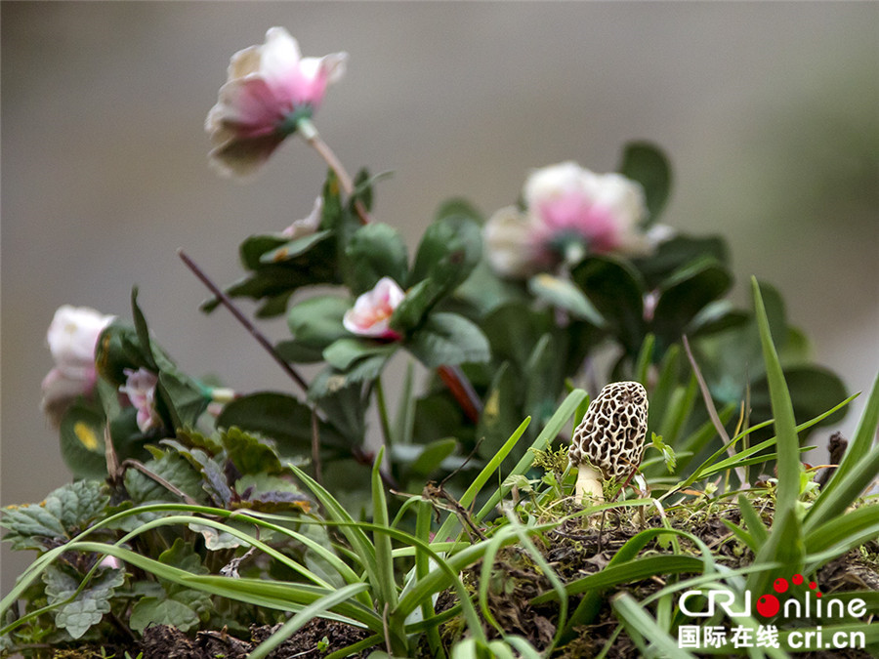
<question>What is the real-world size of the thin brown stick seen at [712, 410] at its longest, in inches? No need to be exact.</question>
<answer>3 in</answer>
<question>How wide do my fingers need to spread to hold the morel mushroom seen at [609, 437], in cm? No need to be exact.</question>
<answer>4 cm</answer>
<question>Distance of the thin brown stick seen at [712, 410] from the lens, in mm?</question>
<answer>564 mm</answer>
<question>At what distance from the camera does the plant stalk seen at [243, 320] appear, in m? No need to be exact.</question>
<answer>0.71 m</answer>
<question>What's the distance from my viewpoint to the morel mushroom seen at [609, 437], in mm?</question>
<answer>521 mm</answer>
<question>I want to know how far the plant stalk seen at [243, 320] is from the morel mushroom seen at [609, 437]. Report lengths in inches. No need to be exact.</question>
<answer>12 in</answer>
